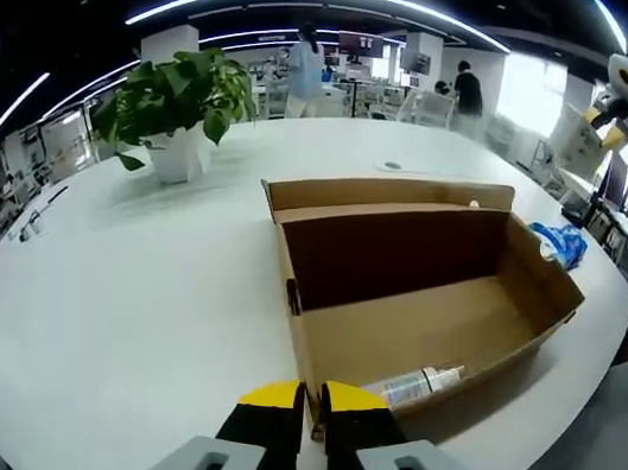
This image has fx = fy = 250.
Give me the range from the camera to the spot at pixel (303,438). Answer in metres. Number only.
0.143
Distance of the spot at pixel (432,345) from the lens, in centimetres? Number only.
20.4
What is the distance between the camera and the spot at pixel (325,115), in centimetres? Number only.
280.5
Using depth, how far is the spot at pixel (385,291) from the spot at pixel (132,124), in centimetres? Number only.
51.1
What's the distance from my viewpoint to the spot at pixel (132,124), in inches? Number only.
13.7
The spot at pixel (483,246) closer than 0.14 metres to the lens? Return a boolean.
False
